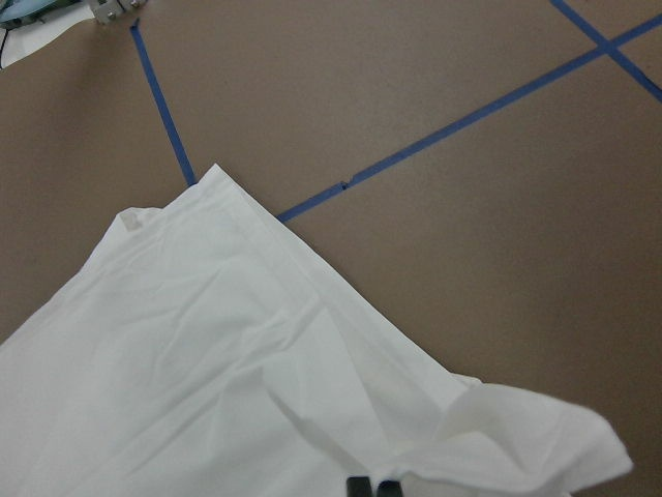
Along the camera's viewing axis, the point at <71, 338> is 16.4 inches out.
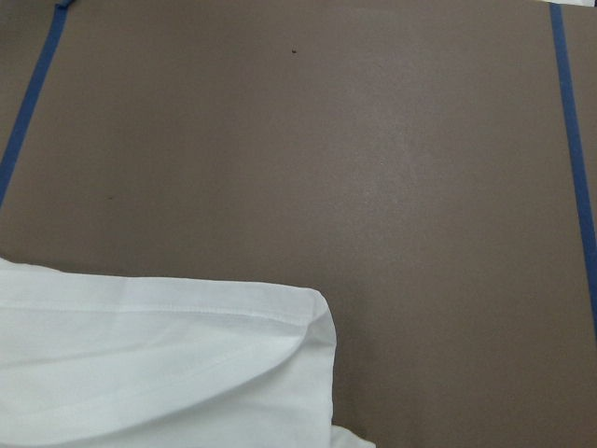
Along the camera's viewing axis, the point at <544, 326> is 10.7 inches out.
